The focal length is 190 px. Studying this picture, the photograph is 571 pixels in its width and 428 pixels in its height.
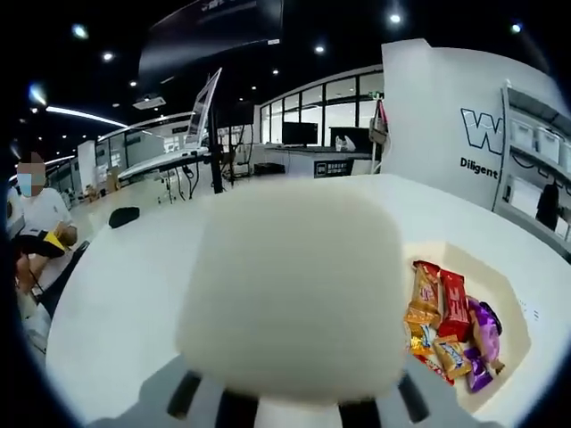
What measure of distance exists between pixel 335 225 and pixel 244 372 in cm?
26.2

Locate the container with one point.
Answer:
(463, 267)

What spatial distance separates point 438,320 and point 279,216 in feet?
0.99

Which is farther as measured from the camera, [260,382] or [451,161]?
[451,161]

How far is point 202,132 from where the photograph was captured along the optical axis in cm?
39.9

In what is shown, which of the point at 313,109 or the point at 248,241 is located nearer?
the point at 248,241

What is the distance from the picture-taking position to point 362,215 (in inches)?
14.19

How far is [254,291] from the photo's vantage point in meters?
0.18

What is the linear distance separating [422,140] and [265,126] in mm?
4809

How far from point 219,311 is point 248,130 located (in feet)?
19.18

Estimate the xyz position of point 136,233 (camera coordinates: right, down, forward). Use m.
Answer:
(-0.320, 0.017, 0.278)

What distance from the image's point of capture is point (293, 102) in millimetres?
4288

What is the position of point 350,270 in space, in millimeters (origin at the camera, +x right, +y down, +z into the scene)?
(62, 53, 205)

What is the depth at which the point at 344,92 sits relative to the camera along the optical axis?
2.98m

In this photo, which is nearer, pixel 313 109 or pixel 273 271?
pixel 273 271

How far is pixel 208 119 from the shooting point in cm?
52.9

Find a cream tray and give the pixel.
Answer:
[511, 303]

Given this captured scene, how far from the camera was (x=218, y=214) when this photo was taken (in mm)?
362

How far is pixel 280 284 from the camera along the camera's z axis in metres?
0.19
